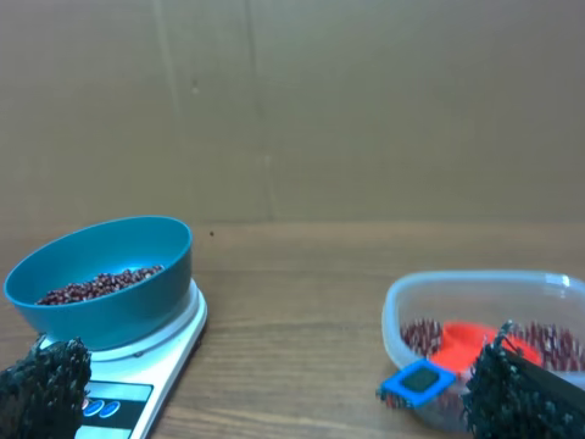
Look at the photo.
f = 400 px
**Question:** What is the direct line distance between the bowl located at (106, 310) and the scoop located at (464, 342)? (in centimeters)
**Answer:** Somewhere around 27.1 centimeters.

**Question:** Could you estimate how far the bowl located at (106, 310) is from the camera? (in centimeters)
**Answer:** That's 30.6 centimeters.

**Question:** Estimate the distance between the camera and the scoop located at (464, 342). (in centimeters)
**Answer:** 28.6 centimeters, roughly.

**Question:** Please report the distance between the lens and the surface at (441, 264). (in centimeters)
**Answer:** Maybe 49.4 centimeters.

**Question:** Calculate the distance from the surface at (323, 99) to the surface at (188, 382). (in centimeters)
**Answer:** It comes to 40.8 centimeters.

